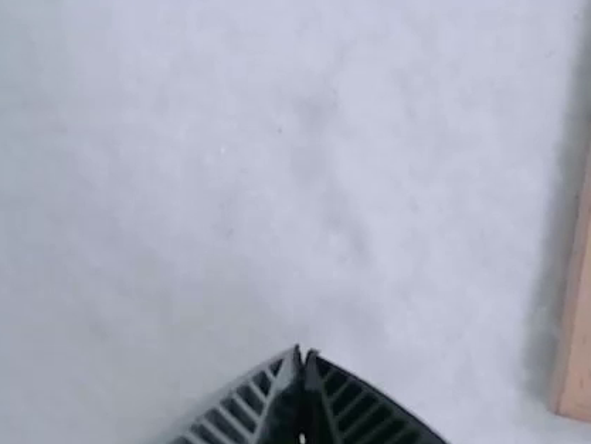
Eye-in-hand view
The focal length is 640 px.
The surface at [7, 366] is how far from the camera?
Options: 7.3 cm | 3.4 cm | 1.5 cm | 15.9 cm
15.9 cm

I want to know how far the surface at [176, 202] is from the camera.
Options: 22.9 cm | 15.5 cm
15.5 cm

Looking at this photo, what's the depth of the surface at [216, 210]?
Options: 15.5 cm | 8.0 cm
15.5 cm

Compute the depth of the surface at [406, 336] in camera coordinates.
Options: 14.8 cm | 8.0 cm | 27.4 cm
14.8 cm

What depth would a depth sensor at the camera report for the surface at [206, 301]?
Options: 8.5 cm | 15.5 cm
15.5 cm

